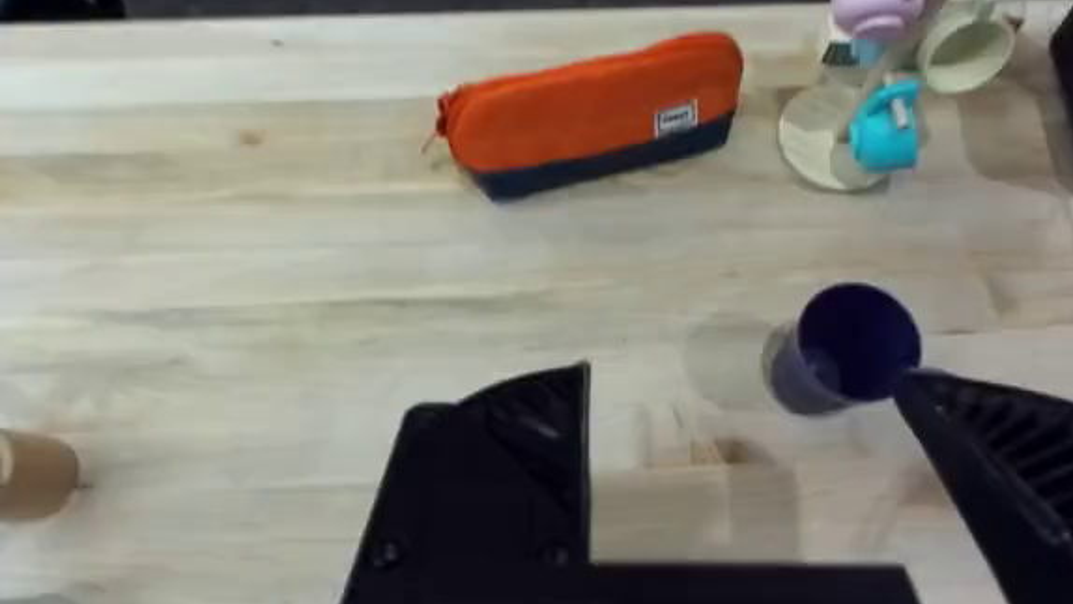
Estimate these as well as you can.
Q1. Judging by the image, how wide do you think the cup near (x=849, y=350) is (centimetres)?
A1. 7.5

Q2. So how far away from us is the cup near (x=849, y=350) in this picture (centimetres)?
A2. 48.0

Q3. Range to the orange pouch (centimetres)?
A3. 50.2

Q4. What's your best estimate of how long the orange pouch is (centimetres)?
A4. 23.0

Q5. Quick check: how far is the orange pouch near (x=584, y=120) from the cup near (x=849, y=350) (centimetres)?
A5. 25.3

